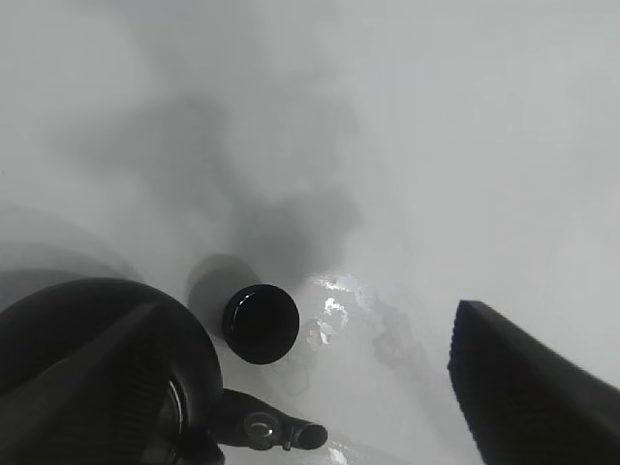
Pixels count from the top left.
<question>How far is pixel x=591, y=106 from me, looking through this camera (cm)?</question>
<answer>57.0</answer>
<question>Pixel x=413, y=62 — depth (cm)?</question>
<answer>45.5</answer>
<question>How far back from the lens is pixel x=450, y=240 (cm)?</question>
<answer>45.1</answer>
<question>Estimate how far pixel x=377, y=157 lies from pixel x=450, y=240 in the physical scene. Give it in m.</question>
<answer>0.108</answer>
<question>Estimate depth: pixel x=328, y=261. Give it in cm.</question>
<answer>39.1</answer>
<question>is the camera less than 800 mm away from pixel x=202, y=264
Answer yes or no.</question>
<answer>Yes.</answer>
